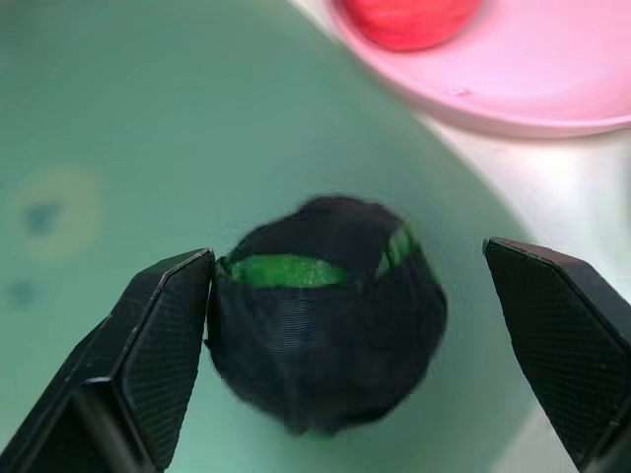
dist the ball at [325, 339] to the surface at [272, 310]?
0.012 metres

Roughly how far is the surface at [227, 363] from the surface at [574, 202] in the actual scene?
0.161 metres

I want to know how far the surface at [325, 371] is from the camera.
0.076 metres

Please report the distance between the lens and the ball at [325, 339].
0.077 metres

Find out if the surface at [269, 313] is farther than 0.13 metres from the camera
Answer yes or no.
No

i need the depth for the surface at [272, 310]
0.078 metres

